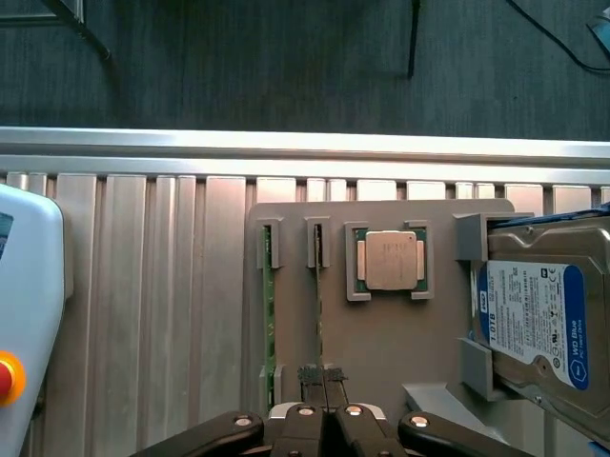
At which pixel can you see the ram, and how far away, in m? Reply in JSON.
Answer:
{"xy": [319, 305], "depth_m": 0.274}

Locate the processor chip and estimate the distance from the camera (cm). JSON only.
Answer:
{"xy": [388, 260], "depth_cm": 27.5}

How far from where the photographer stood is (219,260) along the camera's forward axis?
29.6 centimetres

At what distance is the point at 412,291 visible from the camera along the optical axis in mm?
279

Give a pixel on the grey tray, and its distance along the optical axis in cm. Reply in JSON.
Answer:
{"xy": [424, 353], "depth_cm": 28.7}

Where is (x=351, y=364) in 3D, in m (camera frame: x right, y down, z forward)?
(0.036, 0.100, 0.284)

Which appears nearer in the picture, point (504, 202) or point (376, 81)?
point (504, 202)

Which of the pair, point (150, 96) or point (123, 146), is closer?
point (123, 146)

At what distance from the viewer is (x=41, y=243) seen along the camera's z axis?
9.96 inches

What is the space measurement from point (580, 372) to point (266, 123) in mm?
1078

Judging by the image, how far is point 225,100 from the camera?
3.752ft

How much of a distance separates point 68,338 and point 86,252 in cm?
6.8

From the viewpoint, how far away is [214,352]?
292 mm

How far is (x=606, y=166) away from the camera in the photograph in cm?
30.6

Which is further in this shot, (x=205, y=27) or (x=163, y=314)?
(x=205, y=27)

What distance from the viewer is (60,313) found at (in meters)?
0.26

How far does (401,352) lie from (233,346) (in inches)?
5.10

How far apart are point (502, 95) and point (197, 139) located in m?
1.19

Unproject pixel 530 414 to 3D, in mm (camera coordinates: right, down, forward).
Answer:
(178, 143, 292)

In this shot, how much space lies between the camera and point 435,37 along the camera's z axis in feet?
3.89
